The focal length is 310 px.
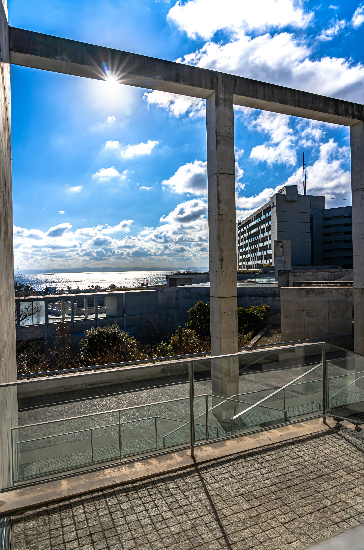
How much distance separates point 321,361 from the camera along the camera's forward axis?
180 inches

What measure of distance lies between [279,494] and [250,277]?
37.4 meters

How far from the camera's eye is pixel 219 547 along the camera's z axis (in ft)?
7.70

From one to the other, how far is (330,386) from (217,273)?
379 centimetres

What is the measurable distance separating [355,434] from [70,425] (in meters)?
3.47

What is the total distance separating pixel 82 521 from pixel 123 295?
2566 centimetres

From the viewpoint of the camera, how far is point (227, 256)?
7.69 metres

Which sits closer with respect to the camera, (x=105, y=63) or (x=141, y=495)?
(x=141, y=495)

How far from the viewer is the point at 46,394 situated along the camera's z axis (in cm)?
333

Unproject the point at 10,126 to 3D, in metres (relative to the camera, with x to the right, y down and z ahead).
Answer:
(-3.20, -2.77, 5.86)

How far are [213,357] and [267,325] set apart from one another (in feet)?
67.1

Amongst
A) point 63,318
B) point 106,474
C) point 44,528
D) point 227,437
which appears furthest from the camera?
point 63,318

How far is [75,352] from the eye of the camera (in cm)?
1945

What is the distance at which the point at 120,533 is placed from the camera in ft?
8.09

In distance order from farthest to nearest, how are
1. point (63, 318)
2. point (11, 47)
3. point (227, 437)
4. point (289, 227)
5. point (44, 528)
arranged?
point (289, 227), point (63, 318), point (11, 47), point (227, 437), point (44, 528)

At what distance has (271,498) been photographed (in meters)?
2.85

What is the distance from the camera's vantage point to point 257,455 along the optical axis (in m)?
3.56

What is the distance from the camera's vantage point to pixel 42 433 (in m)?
3.18

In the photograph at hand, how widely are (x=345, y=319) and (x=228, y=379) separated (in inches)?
467

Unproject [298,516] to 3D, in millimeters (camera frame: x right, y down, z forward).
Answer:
(975, 2020, 2621)

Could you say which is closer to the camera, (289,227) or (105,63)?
(105,63)

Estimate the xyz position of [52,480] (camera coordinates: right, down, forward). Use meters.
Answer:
(-1.27, 2.02, 3.08)

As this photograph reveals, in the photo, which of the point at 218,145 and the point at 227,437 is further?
the point at 218,145
